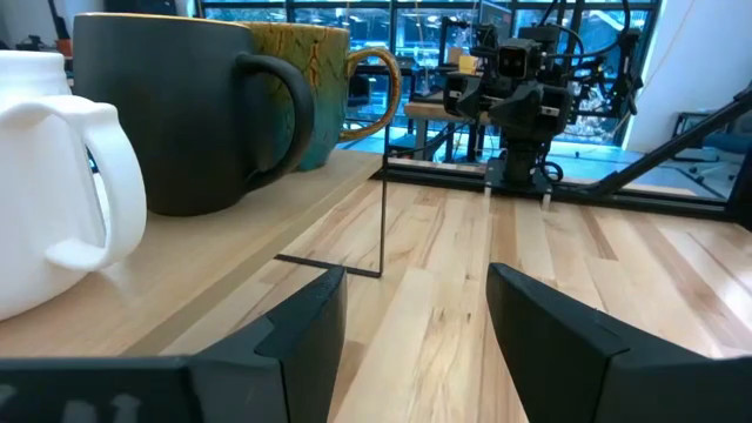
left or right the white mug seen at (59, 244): left
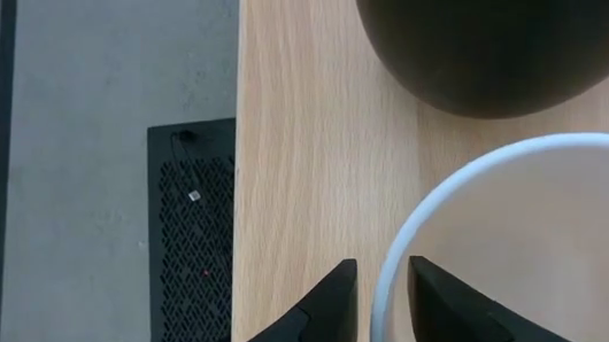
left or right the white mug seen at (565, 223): right
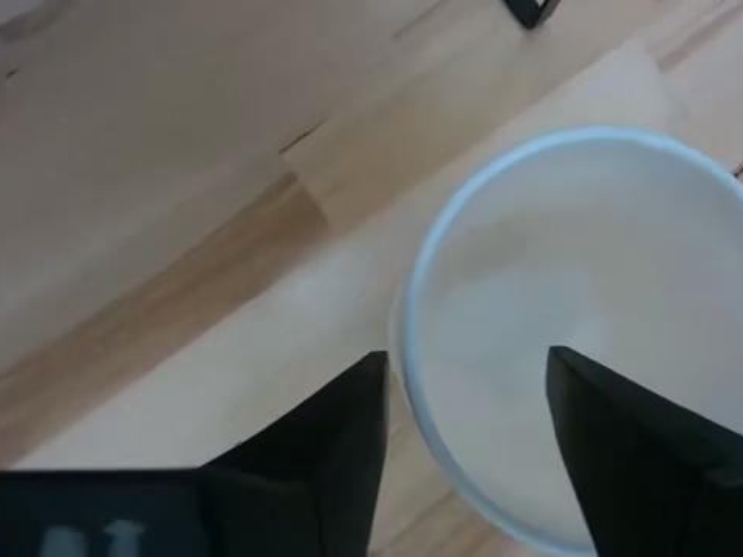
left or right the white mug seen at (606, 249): right
